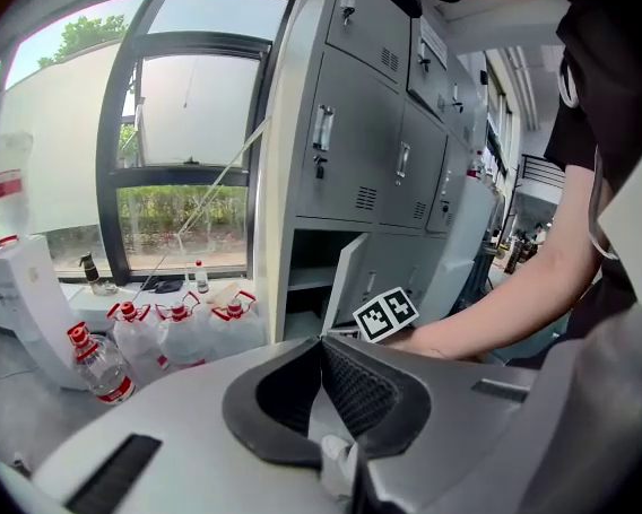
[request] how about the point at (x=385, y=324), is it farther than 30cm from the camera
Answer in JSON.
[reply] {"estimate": false}
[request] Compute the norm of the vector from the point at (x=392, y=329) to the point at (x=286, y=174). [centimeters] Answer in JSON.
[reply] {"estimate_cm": 38.7}
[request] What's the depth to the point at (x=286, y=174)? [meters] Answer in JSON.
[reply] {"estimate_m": 0.373}
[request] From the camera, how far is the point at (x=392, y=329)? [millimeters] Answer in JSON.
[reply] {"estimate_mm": 248}
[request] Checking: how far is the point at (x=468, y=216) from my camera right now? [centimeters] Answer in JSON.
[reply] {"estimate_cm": 79.8}
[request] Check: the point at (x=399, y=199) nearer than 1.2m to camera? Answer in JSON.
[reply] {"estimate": true}
